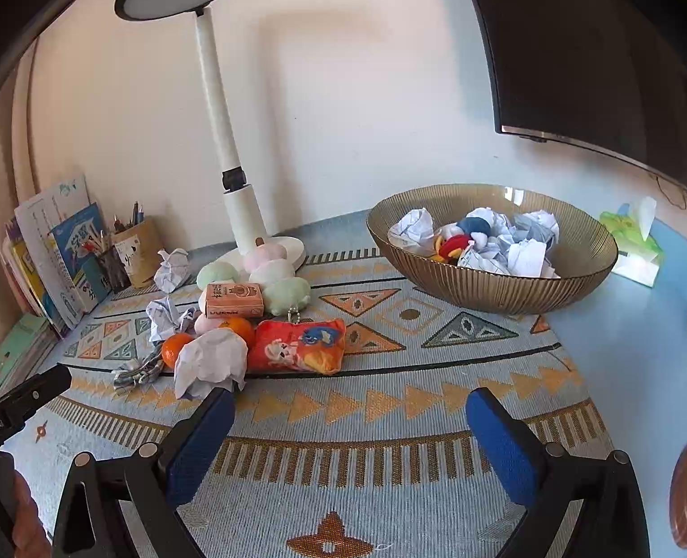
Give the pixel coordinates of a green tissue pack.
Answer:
[634, 248]

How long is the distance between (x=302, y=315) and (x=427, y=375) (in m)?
0.140

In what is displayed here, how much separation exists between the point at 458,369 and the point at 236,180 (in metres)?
0.354

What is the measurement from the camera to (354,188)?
0.419m

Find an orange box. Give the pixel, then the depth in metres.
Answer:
(234, 300), 0.242 metres

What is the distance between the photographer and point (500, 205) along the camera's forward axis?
33.3 cm

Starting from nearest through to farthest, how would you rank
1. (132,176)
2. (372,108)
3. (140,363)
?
(140,363)
(372,108)
(132,176)

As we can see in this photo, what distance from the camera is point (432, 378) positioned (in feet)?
0.591

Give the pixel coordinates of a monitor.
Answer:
(592, 69)

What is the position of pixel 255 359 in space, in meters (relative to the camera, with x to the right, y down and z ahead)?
(-0.069, 0.062, 0.201)

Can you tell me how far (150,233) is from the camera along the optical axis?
417mm

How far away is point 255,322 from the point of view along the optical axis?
0.875 feet

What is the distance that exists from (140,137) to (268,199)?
0.312 metres

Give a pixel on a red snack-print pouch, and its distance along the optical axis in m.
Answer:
[298,346], 0.196 m

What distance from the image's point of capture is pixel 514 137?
1.116 ft

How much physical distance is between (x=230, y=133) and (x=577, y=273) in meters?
0.454

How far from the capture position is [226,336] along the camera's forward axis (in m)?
0.188

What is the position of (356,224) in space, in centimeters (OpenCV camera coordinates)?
(2.1, -8.8, 43.6)

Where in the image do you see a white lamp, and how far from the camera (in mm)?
(242,217), 368 mm

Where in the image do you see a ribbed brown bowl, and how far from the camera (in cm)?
[493, 284], 15.7 cm

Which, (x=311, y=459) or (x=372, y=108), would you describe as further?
(x=372, y=108)

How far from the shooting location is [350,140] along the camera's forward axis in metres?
0.381

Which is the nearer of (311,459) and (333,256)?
(311,459)
